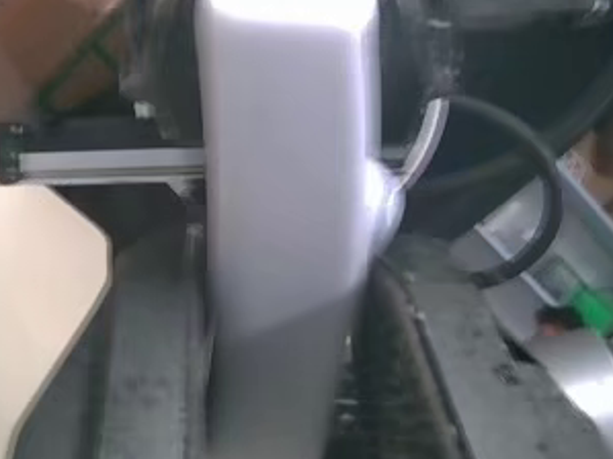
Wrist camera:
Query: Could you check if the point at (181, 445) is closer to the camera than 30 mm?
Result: nope
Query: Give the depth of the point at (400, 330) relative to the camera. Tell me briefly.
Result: The range from the camera to the point at (400, 330) is 75 mm.
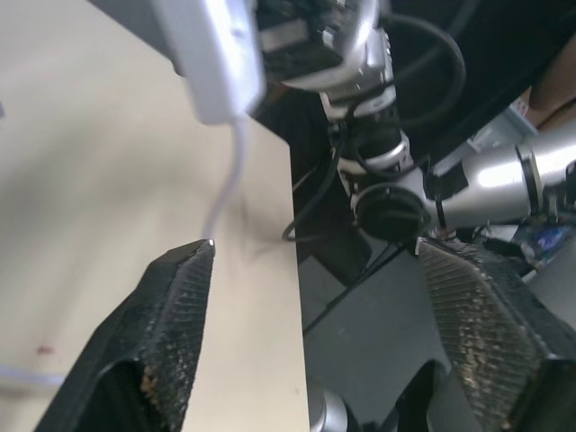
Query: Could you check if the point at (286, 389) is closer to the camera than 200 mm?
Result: nope
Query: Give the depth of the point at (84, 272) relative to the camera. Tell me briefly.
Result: The range from the camera to the point at (84, 272) is 208 mm.
